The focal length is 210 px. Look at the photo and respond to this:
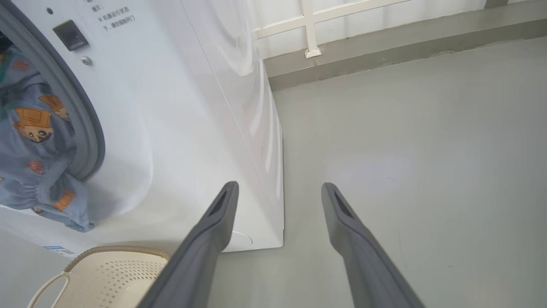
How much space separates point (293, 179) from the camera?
1.930 feet

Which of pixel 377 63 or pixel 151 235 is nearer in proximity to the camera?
pixel 151 235

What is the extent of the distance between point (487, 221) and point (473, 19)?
0.978m

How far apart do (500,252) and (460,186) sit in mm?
144

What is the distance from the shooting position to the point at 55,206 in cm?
29.4

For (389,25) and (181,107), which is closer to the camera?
(181,107)

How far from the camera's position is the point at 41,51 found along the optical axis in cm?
18.5

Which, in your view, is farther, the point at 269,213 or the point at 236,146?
the point at 269,213

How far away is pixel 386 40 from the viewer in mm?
924

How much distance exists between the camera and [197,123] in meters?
0.222

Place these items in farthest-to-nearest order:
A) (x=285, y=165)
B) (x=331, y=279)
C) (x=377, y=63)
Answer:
(x=377, y=63) > (x=285, y=165) > (x=331, y=279)

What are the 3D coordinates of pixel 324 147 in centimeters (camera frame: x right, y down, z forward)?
(15.7, -1.8, 64.8)

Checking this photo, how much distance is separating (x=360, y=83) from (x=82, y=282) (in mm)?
1036

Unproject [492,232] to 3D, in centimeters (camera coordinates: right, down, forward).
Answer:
(39.8, 14.4, 36.5)

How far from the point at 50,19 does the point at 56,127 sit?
0.555 feet

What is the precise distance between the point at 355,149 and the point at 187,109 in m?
0.512

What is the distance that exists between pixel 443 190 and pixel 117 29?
597mm

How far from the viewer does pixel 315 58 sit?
96.9 centimetres

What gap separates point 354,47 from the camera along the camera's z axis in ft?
3.125

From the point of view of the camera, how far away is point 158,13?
15.7 centimetres

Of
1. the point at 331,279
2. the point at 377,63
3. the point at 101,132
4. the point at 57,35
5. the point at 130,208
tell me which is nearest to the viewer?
the point at 57,35

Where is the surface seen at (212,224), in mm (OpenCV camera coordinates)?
(-22, 26, 77)

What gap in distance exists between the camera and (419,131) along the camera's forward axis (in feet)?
1.932
